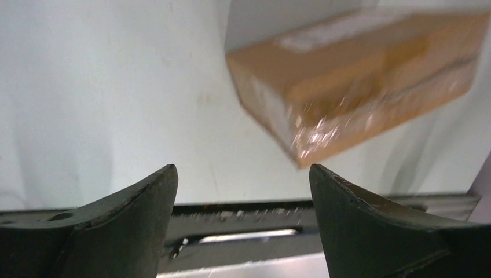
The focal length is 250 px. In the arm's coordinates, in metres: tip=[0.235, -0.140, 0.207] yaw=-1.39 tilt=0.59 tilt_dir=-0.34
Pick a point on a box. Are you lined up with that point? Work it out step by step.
Box: pixel (341, 78)
Where the gripper would land: (196, 98)
Gap right in the picture ≈ 0.089 m
Gap up in the picture ≈ 0.045 m
Picture right, in the arm's axes = (cos(yaw), sin(yaw)) = (cos(-1.39), sin(-1.39)) = (0.180, -0.984)
Picture up, in the arm's axes = (-sin(yaw), cos(yaw)) = (0.984, 0.180)
Move = gap right · picture right + gap up · picture up = 0.089 · (0.180, -0.984) + 0.045 · (0.984, 0.180) = (0.060, -0.079) m
Goal = tip + move = (0.235, -0.140) + (0.060, -0.079) = (0.295, -0.219) m
Length of the move = √(0.060² + (-0.079)²) = 0.099 m
Lined up (within 0.02 m)? 0.099 ≥ 0.02, so no
